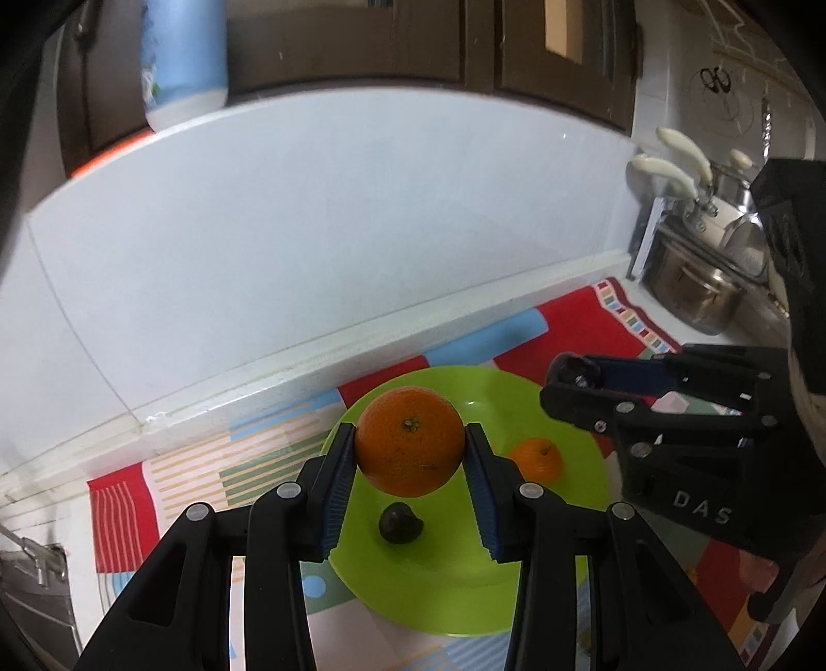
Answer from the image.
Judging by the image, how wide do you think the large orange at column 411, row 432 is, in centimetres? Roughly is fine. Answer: roughly 4cm
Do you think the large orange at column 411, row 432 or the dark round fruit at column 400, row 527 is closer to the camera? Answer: the large orange
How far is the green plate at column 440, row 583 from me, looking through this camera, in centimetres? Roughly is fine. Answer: roughly 16cm
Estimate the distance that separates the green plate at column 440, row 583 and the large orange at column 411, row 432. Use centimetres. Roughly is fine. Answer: roughly 14cm
